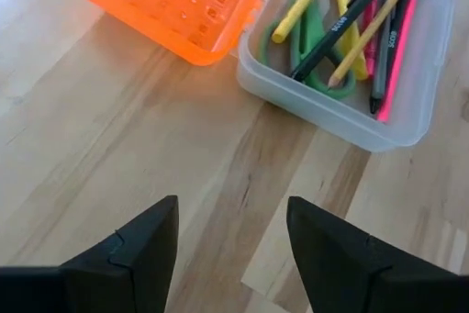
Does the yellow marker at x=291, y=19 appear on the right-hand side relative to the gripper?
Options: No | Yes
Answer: Yes
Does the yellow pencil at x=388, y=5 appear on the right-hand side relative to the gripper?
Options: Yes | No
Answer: Yes
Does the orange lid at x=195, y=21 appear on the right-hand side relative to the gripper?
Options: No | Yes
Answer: No
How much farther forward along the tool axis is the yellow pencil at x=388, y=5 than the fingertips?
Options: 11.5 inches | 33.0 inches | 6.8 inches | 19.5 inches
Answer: 6.8 inches
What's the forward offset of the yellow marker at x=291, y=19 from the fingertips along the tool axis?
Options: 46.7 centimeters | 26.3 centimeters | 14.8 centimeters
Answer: 14.8 centimeters
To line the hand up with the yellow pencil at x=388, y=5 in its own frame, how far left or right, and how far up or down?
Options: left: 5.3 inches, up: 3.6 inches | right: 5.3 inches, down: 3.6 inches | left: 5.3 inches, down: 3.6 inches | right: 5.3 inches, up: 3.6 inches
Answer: right: 5.3 inches, up: 3.6 inches
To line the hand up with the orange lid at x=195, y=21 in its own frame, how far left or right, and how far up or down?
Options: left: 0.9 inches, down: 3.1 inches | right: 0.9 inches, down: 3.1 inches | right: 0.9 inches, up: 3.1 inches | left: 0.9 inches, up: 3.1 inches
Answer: left: 0.9 inches, up: 3.1 inches
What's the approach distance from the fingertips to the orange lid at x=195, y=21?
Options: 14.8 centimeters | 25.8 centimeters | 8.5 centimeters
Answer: 14.8 centimeters
